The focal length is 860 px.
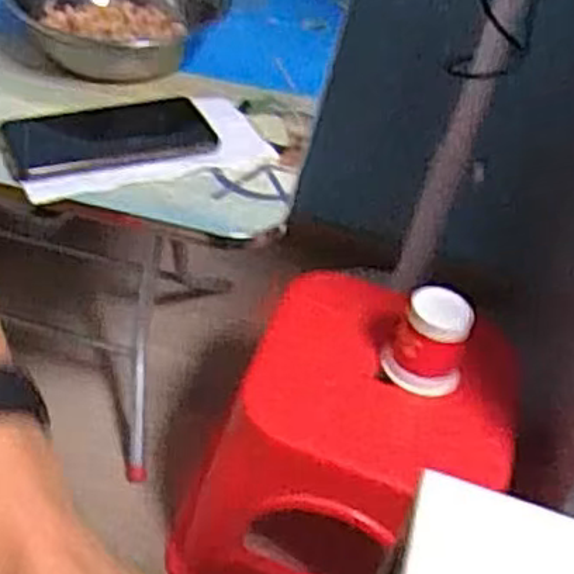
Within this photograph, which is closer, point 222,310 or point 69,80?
point 69,80

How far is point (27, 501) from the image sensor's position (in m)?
0.29

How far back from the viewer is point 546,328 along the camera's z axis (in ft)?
3.82

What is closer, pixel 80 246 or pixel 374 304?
pixel 374 304

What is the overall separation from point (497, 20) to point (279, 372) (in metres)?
0.41

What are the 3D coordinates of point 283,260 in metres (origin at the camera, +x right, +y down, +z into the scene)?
(-0.008, -0.038, 1.238)

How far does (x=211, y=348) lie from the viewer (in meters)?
1.24

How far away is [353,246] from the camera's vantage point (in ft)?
3.99

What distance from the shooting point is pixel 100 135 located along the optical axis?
69.2 centimetres

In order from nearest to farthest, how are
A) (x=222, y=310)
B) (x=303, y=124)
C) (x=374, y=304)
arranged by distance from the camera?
(x=303, y=124), (x=374, y=304), (x=222, y=310)

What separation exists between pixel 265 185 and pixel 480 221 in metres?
0.54

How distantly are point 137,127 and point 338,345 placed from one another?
311 millimetres

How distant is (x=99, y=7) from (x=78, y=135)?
0.535ft

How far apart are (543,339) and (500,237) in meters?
0.14

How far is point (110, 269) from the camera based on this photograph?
1.12m

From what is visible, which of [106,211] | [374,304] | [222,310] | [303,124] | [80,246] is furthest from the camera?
[222,310]

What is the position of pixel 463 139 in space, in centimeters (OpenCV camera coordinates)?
(20.2, -17.4, 105.4)

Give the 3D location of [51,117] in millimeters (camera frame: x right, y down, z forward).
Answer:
(-188, -136, 667)

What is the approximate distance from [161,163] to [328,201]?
21.85 inches

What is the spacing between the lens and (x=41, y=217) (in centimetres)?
109.9

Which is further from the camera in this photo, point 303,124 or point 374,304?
point 374,304

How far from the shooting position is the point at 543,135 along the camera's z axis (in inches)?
40.41

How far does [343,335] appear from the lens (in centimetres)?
88.3
